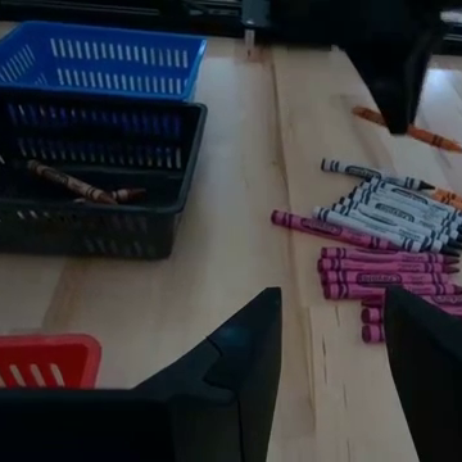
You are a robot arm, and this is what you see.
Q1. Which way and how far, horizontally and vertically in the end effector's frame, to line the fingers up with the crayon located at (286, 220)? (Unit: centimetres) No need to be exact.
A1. left 2, down 4

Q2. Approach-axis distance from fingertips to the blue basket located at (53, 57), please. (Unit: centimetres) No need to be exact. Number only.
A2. 29

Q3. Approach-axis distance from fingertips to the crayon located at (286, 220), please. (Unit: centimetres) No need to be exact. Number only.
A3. 17

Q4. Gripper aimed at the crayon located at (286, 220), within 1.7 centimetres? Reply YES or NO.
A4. NO

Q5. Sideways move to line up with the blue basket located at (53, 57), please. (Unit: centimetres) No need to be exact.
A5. left 22

